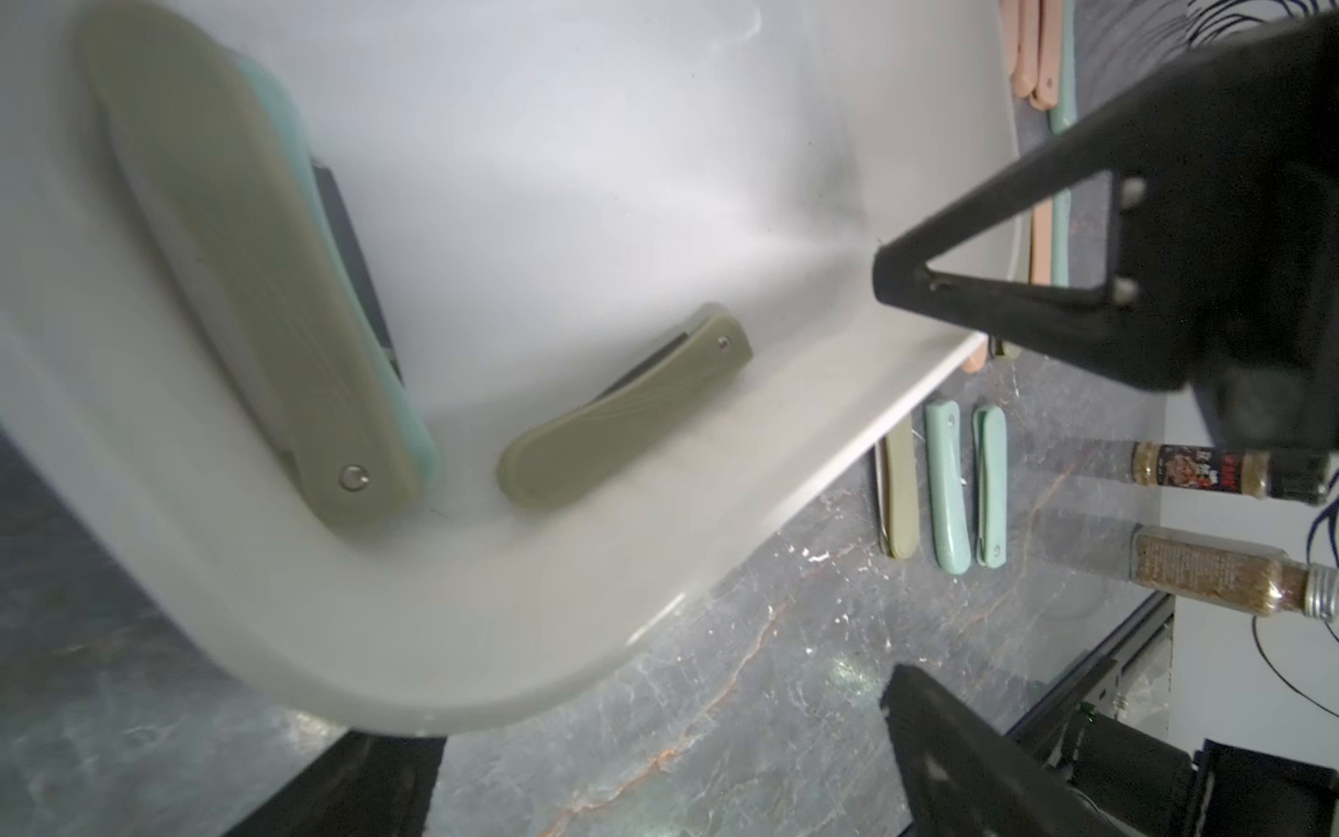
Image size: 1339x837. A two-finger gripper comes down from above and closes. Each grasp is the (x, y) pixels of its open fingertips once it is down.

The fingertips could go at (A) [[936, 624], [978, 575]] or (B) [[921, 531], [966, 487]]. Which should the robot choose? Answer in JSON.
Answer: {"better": "B", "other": "misses"}

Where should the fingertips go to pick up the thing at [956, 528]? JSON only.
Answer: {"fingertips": [[914, 510], [971, 485]]}

